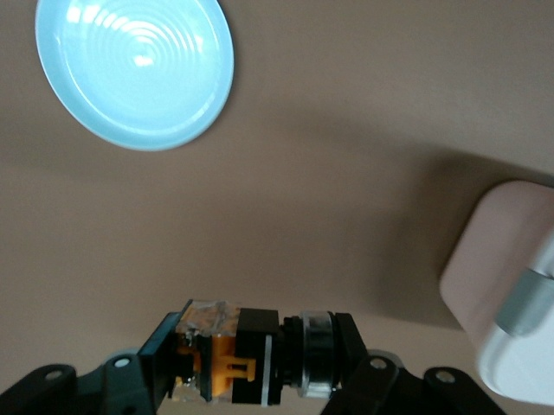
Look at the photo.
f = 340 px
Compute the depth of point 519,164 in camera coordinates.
The camera is 16.6 inches from point 519,164.

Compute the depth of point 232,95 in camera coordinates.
The camera is 14.3 inches from point 232,95.

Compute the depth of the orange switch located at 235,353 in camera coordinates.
The camera is 4.9 inches from the orange switch located at 235,353.

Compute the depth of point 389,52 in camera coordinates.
The camera is 14.1 inches from point 389,52.

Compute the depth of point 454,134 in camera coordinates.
The camera is 15.7 inches from point 454,134.

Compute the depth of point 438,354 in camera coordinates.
The camera is 21.1 inches from point 438,354.

